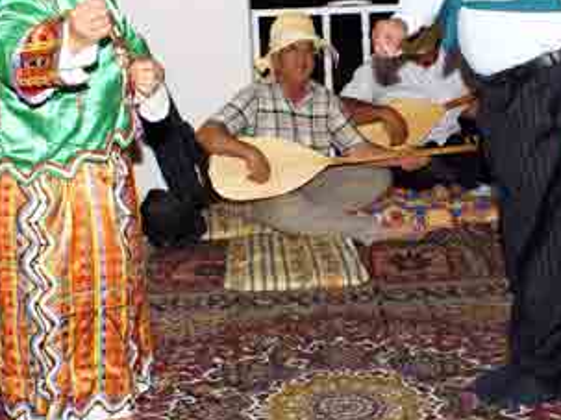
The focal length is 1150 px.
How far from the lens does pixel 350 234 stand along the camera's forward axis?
15.8ft

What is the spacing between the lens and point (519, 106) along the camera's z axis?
3.00 m

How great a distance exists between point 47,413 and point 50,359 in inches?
6.9

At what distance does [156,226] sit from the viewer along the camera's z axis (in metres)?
4.84

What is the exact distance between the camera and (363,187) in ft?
16.9

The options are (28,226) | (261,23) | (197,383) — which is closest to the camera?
(28,226)

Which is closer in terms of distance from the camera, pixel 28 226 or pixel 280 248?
pixel 28 226

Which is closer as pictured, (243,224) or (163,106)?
(163,106)

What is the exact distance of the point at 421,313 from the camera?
397 centimetres

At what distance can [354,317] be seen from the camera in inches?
156

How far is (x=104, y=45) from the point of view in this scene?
2.88 metres

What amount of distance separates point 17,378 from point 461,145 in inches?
109

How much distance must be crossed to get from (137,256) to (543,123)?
113cm

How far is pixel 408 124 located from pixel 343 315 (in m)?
1.70

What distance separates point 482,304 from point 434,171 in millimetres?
1544

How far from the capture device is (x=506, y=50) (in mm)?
2978

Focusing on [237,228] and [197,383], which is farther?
[237,228]

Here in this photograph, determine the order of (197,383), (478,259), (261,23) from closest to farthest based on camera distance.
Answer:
(197,383)
(478,259)
(261,23)

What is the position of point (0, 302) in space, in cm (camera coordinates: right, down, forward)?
(-73, 24, 302)

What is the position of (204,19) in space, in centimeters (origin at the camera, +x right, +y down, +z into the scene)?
(-36, -91, 544)

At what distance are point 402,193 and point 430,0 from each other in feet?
7.23

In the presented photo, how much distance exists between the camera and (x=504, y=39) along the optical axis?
2971 mm

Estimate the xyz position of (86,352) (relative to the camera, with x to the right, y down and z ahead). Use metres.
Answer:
(-0.51, 0.38, 3.06)
